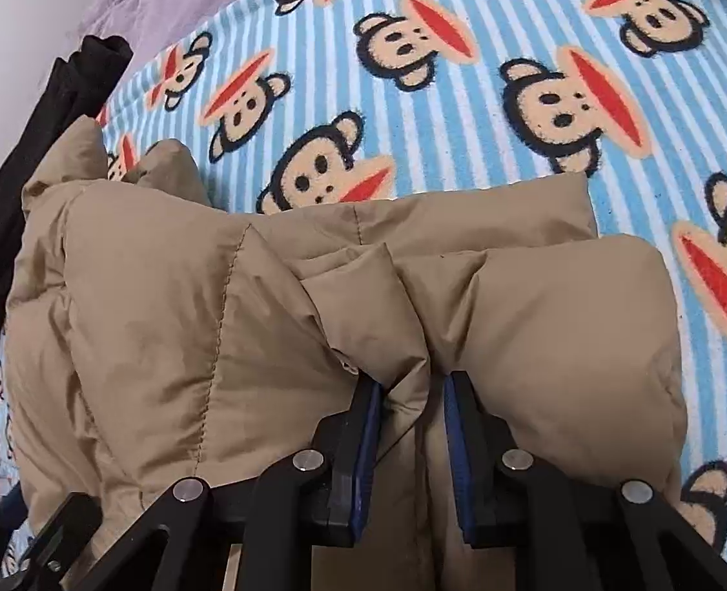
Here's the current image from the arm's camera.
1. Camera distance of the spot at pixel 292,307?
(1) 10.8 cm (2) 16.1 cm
(1)
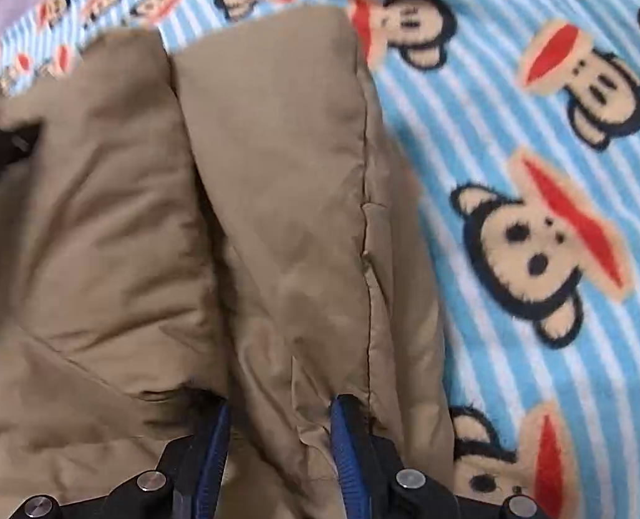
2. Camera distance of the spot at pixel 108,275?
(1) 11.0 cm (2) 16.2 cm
(1)
